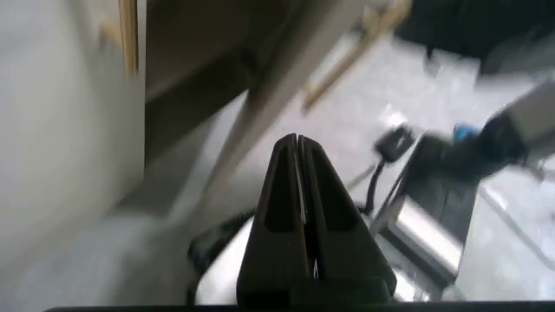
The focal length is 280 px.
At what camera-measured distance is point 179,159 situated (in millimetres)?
780

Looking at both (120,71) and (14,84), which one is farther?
(120,71)

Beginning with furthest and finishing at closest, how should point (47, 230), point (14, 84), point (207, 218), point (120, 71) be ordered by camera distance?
point (207, 218), point (47, 230), point (120, 71), point (14, 84)

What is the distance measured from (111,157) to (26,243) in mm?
202

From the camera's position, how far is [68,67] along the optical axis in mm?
293

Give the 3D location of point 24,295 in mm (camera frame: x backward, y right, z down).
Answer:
(-544, -491, 264)

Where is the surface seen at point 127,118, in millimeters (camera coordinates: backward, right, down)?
(-466, -248, -69)

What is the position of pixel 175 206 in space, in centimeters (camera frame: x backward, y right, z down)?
(-73.4, -26.4, 12.1)

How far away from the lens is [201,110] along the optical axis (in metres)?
0.71

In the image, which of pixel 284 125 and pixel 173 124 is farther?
pixel 284 125

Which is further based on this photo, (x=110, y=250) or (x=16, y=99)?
(x=110, y=250)

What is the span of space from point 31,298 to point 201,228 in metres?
0.36

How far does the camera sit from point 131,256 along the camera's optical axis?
2.131 ft

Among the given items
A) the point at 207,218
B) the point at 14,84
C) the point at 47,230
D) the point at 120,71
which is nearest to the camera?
the point at 14,84

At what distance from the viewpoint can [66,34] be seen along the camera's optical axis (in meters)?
0.26

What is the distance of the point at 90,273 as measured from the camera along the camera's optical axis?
1.982 feet

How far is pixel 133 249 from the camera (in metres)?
0.66

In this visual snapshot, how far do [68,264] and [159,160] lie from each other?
30.3cm

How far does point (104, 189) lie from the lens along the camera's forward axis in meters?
0.58

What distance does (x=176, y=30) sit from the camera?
1.496 feet

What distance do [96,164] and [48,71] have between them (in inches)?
9.77

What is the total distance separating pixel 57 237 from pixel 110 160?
0.20m

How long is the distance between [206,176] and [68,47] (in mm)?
552
